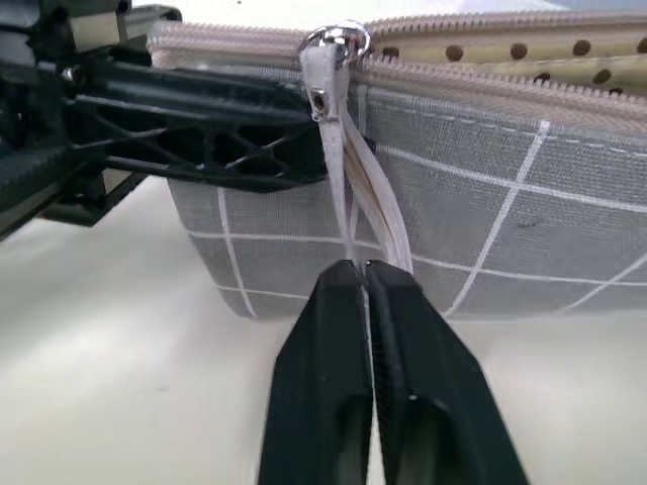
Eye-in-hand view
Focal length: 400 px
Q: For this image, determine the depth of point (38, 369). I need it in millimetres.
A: 170 mm
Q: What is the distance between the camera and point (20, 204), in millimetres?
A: 90 mm
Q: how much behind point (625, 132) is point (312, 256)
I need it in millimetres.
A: 44 mm
